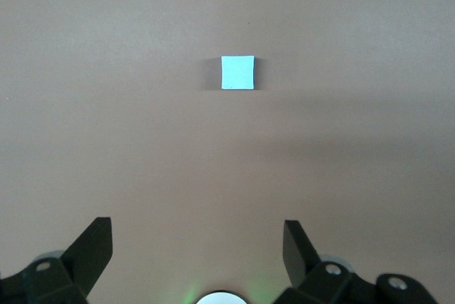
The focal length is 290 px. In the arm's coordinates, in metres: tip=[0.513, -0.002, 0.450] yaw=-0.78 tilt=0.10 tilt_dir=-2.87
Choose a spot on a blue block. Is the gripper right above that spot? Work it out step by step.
Blue block: pixel (238, 68)
Where the gripper would land: (221, 118)
Offset right in the picture ≈ 0.033 m
Offset up in the picture ≈ 0.102 m
Picture right, in the arm's axes = (cos(yaw), sin(yaw)) = (cos(-0.78), sin(-0.78)) = (0.711, -0.703)
Picture up, in the arm's axes = (-sin(yaw), cos(yaw)) = (0.703, 0.711)
Move = offset right × picture right + offset up × picture up = 0.033 × (0.711, -0.703) + 0.102 × (0.703, 0.711) = (0.095, 0.049) m
Target = tip + move = (0.513, -0.002) + (0.095, 0.049) = (0.608, 0.047) m
Distance to move = √(0.095² + 0.049²) = 0.107 m
Lined up (within 0.02 m)? 0.107 ≥ 0.02, so no
